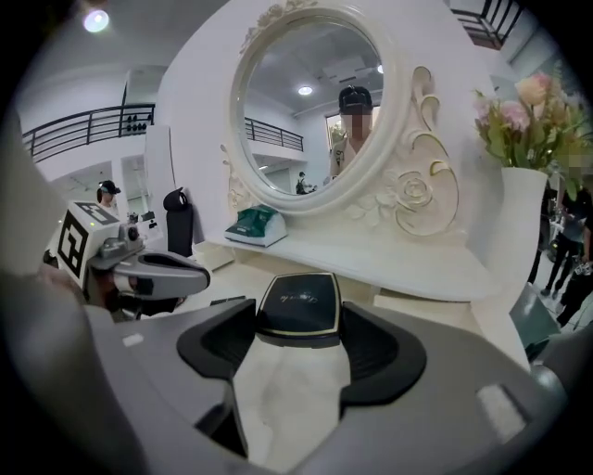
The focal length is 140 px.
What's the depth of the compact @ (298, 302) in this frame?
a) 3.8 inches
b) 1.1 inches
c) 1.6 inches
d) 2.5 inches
a) 3.8 inches
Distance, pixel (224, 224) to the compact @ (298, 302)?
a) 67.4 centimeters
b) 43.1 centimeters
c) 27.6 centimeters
a) 67.4 centimeters
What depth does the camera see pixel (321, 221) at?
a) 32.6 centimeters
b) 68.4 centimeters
a) 32.6 centimeters
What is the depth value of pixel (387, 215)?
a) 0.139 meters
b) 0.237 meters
b) 0.237 meters
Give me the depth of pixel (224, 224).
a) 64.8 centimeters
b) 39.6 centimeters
a) 64.8 centimeters
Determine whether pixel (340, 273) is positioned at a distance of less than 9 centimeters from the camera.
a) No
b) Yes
a) No
